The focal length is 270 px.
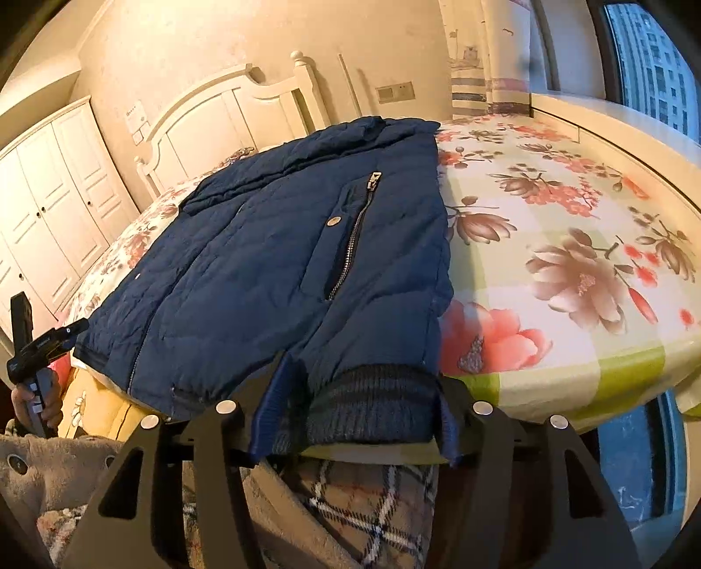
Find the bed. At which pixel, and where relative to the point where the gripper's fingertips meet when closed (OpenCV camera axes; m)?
(570, 210), offset (0.196, -0.107, 0.050)

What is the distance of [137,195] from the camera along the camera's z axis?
5.726ft

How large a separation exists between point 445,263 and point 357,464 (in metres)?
0.183

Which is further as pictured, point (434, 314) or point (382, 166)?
point (382, 166)

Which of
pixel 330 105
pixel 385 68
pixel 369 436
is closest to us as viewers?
pixel 369 436

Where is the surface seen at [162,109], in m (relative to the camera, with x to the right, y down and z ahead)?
(-1.286, -1.206, 1.164)

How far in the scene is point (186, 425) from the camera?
67 millimetres

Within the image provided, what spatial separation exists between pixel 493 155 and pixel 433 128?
0.104 meters

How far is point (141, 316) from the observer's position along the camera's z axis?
8.74 inches

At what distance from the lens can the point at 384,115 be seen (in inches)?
44.30

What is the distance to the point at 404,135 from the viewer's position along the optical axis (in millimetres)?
347

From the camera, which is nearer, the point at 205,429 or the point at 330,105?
the point at 205,429

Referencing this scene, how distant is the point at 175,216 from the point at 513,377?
69.7 cm

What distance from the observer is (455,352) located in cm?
13.0

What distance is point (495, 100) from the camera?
44.8cm

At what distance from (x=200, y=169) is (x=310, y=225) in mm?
1739

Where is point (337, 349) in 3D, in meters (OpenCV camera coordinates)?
(-0.007, 0.027, 0.117)

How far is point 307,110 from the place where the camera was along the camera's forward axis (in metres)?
1.136
